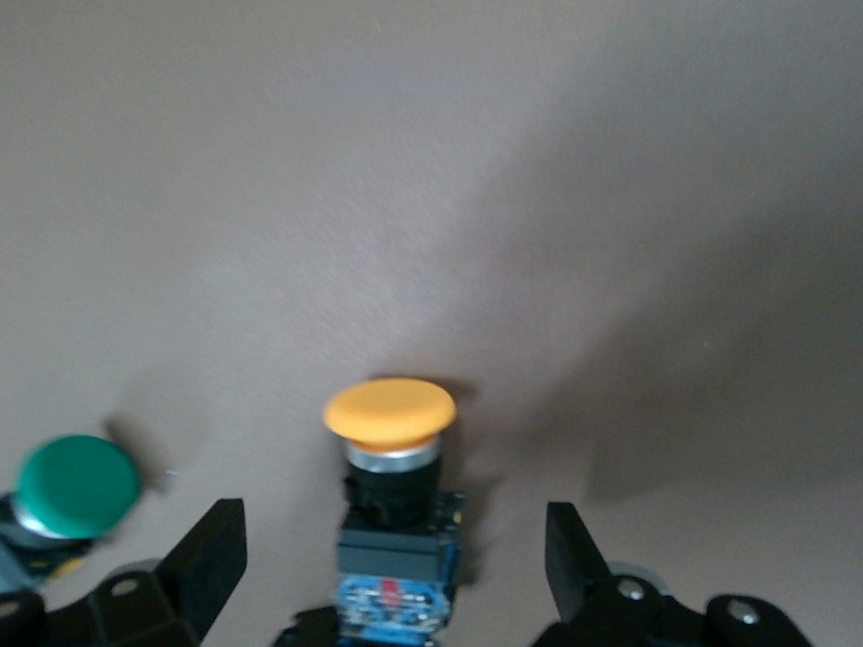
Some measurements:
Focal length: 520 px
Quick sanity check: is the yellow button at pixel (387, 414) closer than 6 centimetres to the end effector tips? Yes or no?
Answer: Yes
